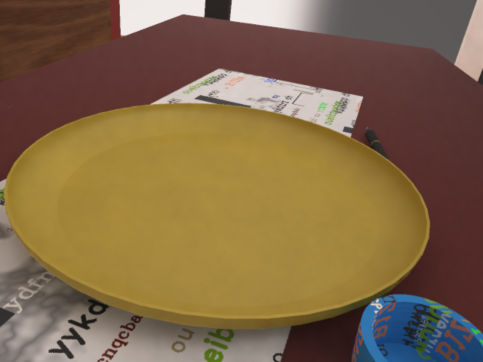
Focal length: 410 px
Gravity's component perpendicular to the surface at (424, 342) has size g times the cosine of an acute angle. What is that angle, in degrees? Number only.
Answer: 84
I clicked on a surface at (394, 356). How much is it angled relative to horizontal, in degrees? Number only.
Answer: 0
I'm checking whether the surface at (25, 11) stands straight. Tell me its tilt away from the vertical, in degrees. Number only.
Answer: 0
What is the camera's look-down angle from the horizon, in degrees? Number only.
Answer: 29
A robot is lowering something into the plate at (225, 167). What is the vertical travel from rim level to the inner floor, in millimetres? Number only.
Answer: 21
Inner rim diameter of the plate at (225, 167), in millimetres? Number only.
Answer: 275
